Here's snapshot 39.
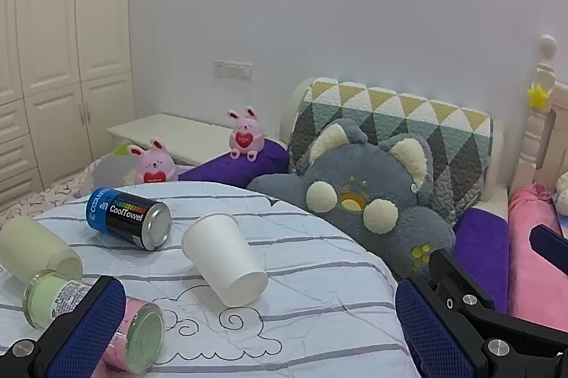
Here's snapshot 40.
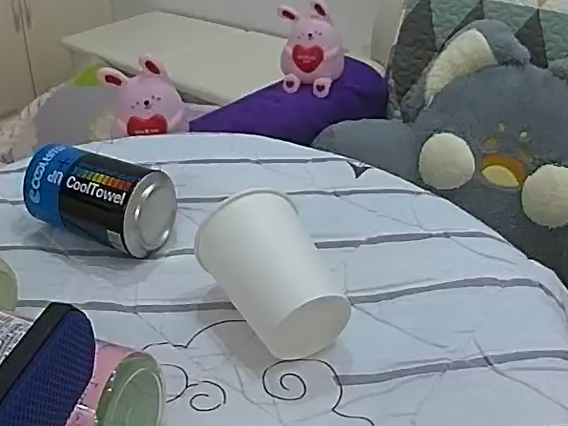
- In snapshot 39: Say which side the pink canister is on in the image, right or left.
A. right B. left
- B. left
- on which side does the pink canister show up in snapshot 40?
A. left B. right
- A. left
